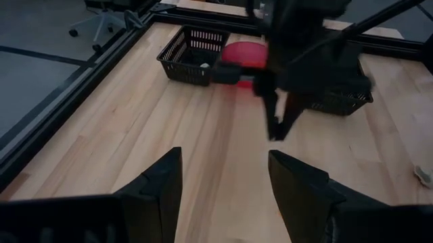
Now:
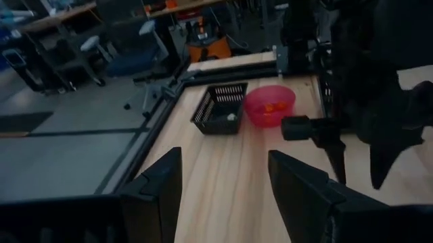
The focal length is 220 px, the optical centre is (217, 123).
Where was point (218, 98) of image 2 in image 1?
[193, 42]
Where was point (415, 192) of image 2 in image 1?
[368, 176]
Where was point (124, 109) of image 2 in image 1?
[70, 35]
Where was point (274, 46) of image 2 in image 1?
[262, 4]
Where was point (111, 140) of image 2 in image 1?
[48, 68]
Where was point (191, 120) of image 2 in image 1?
[158, 58]
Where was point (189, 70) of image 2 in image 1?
[162, 2]
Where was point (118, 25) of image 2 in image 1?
out of view
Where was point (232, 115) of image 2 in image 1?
[206, 65]
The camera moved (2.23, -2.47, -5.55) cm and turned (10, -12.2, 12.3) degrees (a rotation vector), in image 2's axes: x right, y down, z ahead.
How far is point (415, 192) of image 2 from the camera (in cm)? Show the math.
Match in image 1: (368, 176)
Lens distortion: small
With the camera's turn undone = (368, 176) rotated by (-10, 12.2, -12.3) degrees = (477, 186)
Parallax in x = 477 − 415 = 62 px
Pixels from centre = 477 − 217 = 260 px
Depth = (focal length × move right − pixels from centre × move ahead) ÷ parallax = (220 × 2.23 − 260 × (-5.55)) ÷ 62 = (490.6 − (-1443)) ÷ 62 = 1933.6 ÷ 62 = 31.2 cm
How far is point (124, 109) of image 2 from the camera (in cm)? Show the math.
Match in image 1: (70, 35)
Lens distortion: small
With the camera's turn undone = (70, 35) rotated by (-10, 12.2, -12.3) degrees = (125, 107)
Parallax in y = 107 − 109 = -2 px, too small to triangulate
Estimated depth ≈ 259.9 cm
